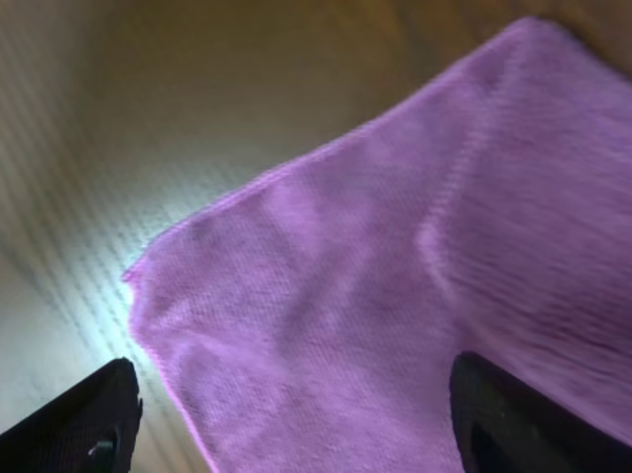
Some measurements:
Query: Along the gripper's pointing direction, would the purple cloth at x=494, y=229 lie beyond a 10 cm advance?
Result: No.
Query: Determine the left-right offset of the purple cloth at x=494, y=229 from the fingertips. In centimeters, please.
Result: 7.3 cm right.
